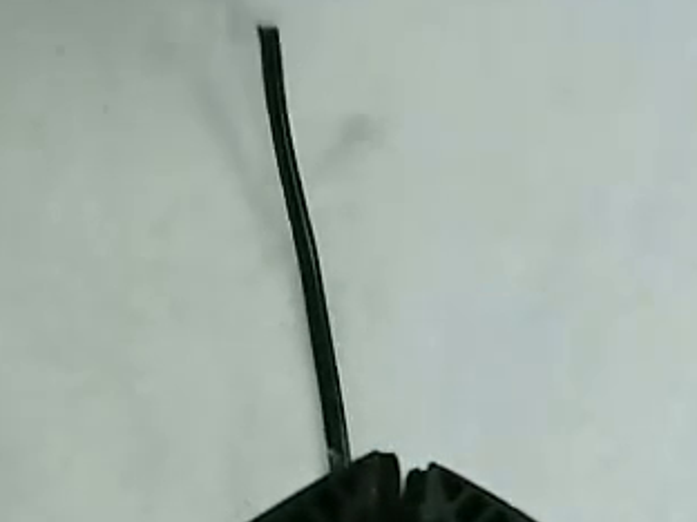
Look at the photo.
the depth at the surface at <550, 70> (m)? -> about 0.247 m
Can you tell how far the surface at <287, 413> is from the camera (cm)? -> about 24.6 cm
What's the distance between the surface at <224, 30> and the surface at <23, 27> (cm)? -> about 4.4 cm
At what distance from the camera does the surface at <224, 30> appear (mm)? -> about 241 mm
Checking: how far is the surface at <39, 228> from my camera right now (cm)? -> about 24.1 cm
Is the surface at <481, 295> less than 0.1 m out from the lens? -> no
